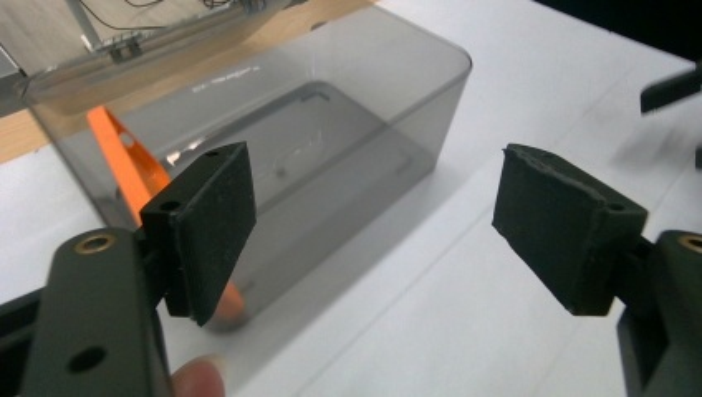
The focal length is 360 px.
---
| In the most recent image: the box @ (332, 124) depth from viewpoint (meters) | 0.33 |
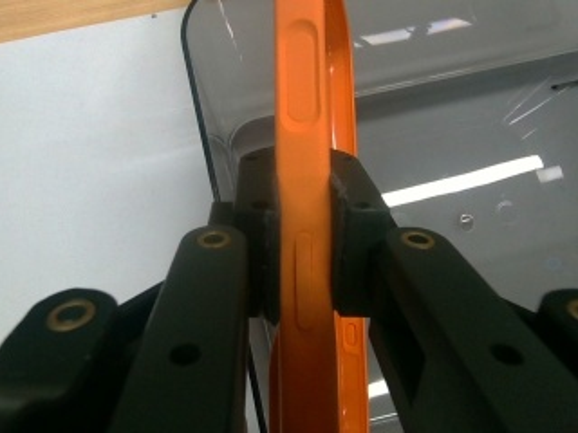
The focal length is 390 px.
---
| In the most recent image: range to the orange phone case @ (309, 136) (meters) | 0.10 |
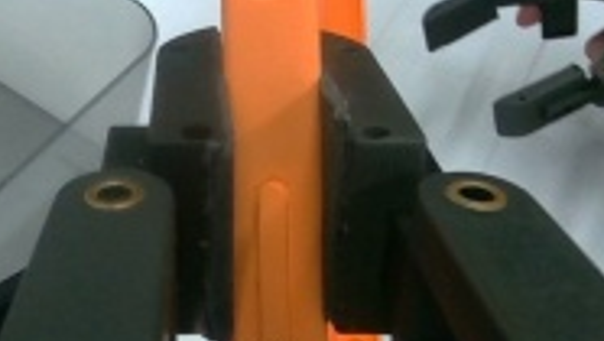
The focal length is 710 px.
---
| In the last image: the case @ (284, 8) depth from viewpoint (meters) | 0.10 |
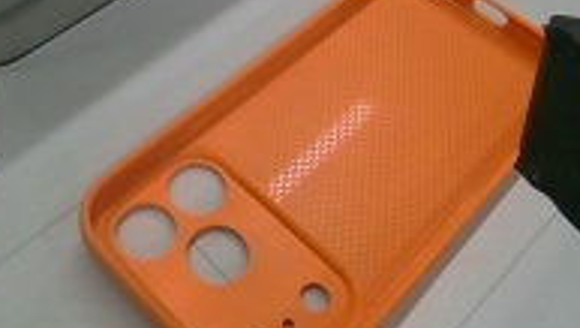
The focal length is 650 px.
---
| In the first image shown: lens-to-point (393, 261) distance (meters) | 0.25 |
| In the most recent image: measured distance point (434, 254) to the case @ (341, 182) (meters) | 0.03 |
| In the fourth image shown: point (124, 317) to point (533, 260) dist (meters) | 0.11 |
